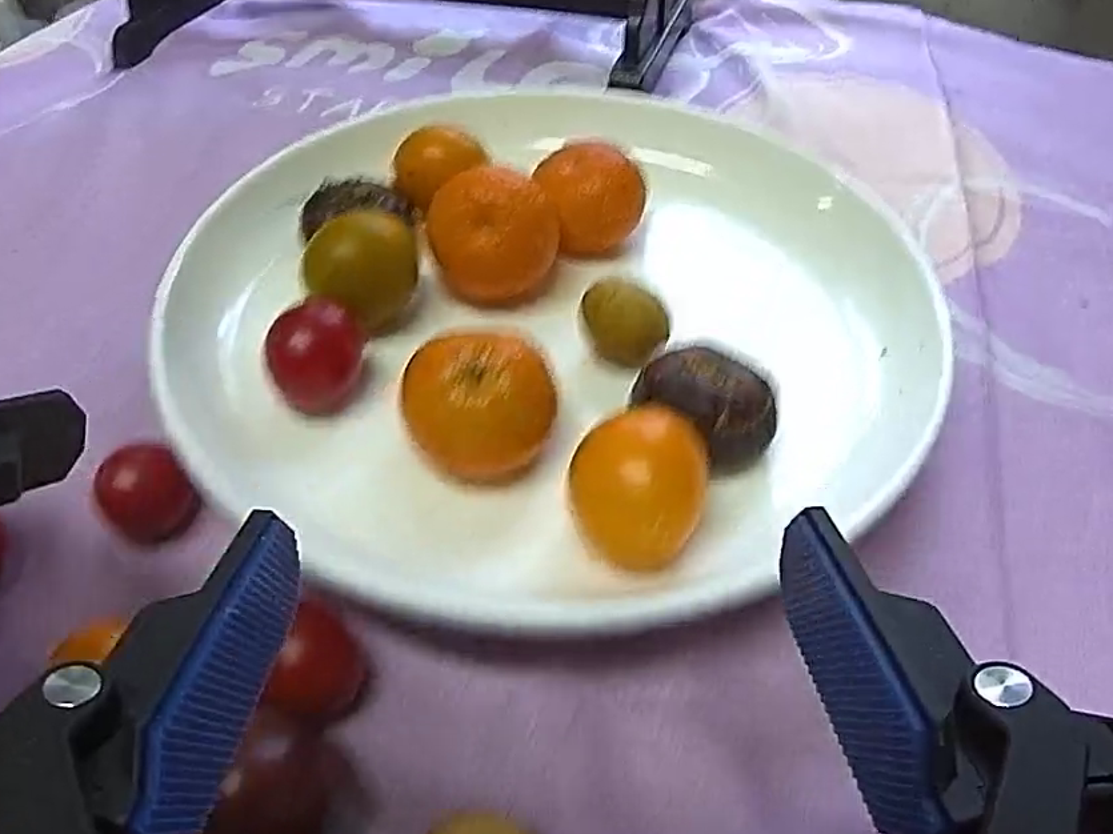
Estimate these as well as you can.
Would it be wrong to say the red tomato at (140, 486) is in the right half of the picture? Return JSON. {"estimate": "yes"}
Drawing a vertical divider line midway between the wrinkled dark fruit at (704, 385) and the orange at (481, 403), which side of it is the orange at (481, 403) on, right or left? Return JSON. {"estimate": "left"}
If the orange at (481, 403) stays put and the red tomato at (140, 486) is nudged so they touch, which way is the red tomato at (140, 486) nudged, right or left, as the camera sees it? Return JSON. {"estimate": "right"}
